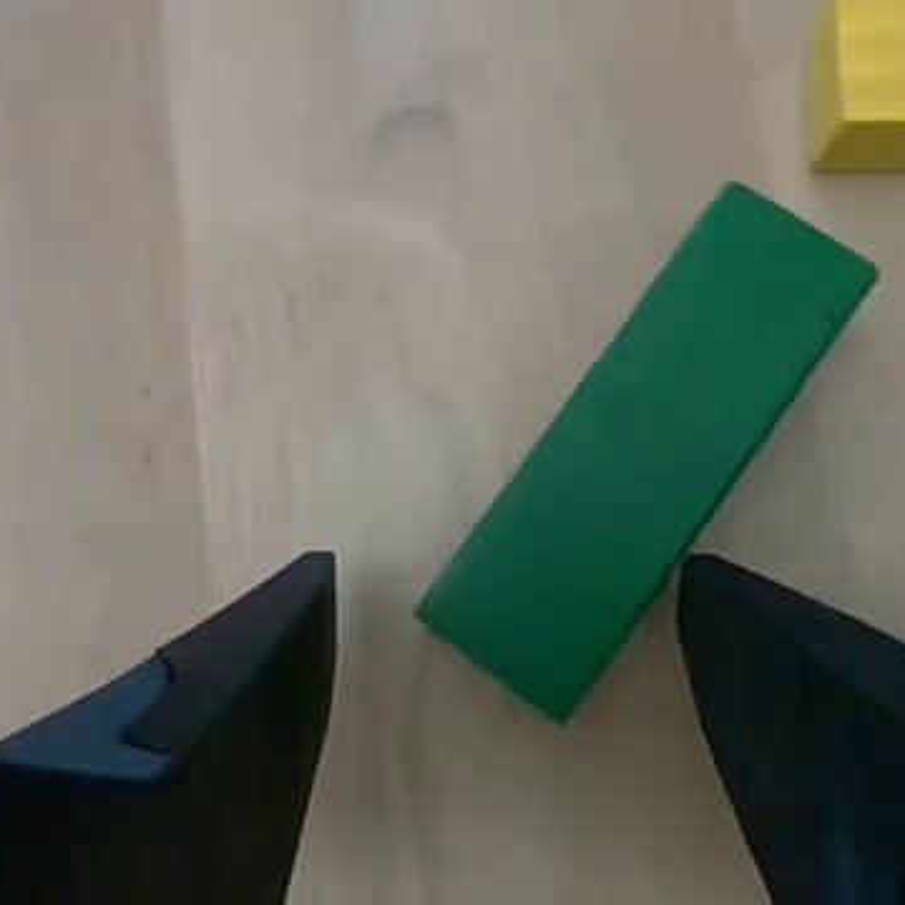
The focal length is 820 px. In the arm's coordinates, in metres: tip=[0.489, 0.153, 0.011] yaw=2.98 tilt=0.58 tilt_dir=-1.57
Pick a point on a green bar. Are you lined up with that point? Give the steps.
Green bar: pixel (551, 579)
Going straight down, the gripper lands at: (513, 602)
Error right in the image ≈ 0.006 m
Error up in the image ≈ 0.003 m
Image right, in the arm's axes = (cos(yaw), sin(yaw)) = (cos(2.98), sin(2.98)) = (-0.987, 0.161)
Image up, in the arm's axes = (-sin(yaw), cos(yaw)) = (-0.161, -0.987)
Move = error right × image right + error up × image up = 0.006 × (-0.987, 0.161) + 0.003 × (-0.161, -0.987) = (-0.006, -0.002) m
New position = tip + move = (0.489, 0.153) + (-0.006, -0.002) = (0.483, 0.151) m
Distance to move = √((-0.006)² + (-0.002)²) = 0.006 m
Lined up (within 0.02 m)? 0.006 < 0.02, so yes
